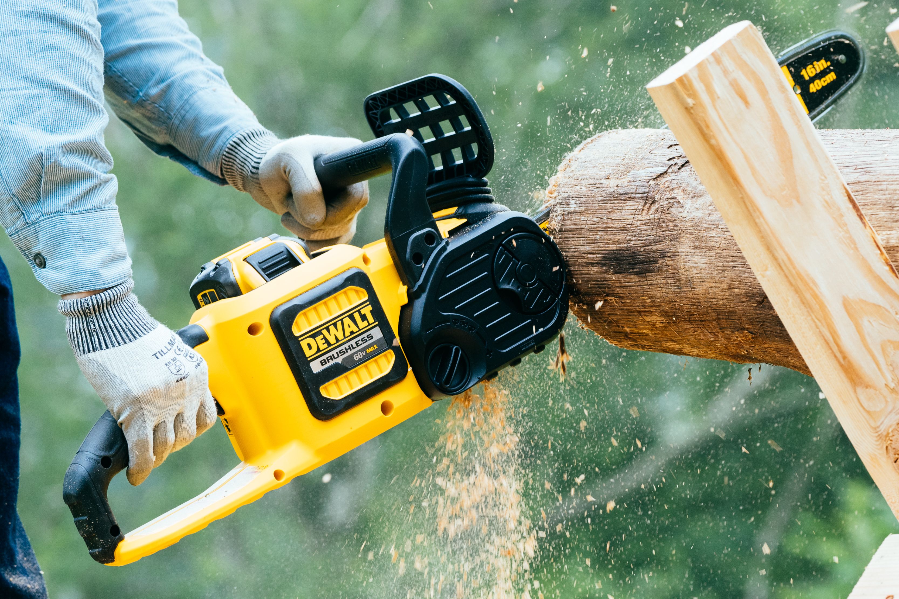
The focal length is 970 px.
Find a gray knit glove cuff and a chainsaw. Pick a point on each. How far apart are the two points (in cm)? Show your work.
Gray knit glove cuff: pixel (105, 320), depth: about 81.6 cm
Chainsaw: pixel (351, 319), depth: about 87.8 cm
Difference across the image: about 19.9 cm
Depth difference = 87.8 - 81.6 = 6.2 cm
Distance = sqrt(difference across the image^2 + depth difference^2) = sqrt(19.9^2 + 6.2^2) = 20.8 cm
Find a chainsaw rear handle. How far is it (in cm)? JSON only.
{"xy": [100, 477], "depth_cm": 80.6}
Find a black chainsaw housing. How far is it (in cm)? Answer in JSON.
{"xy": [467, 266], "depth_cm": 89.4}
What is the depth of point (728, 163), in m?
0.675
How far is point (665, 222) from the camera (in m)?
0.898
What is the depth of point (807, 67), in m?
1.077
